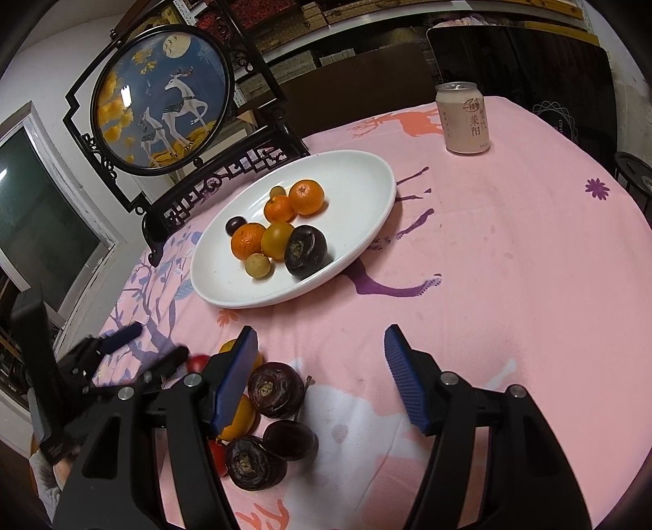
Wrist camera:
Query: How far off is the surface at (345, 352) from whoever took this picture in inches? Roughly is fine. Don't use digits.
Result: seven inches
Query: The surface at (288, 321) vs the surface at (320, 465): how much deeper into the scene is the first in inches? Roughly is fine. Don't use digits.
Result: three inches
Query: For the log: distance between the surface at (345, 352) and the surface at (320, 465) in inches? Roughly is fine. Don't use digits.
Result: three inches
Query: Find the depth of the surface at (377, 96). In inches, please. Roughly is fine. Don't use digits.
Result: thirty-three inches
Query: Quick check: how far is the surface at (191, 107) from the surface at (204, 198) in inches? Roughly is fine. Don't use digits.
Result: eight inches
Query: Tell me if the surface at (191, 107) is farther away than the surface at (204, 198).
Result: no
